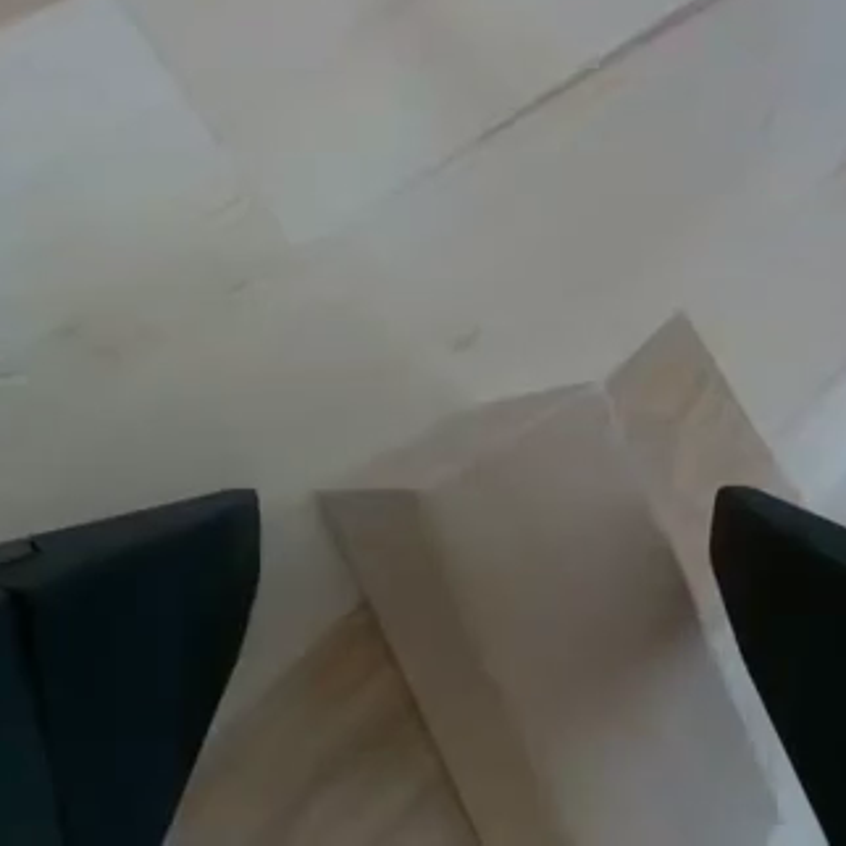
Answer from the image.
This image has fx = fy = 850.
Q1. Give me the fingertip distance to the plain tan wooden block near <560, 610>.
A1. roughly 1.5 cm

